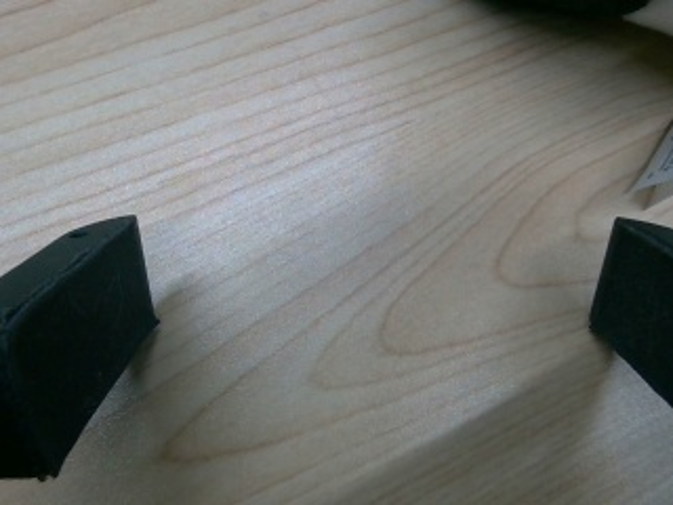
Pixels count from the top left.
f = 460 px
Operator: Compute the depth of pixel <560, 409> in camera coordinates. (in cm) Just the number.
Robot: 9
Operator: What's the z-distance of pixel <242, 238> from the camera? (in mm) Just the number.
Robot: 104
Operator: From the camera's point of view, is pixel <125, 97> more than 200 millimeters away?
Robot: no
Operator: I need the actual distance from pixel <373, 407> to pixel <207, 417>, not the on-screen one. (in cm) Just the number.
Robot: 3
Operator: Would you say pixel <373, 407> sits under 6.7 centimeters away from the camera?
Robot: no
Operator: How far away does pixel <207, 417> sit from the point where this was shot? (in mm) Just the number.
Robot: 90
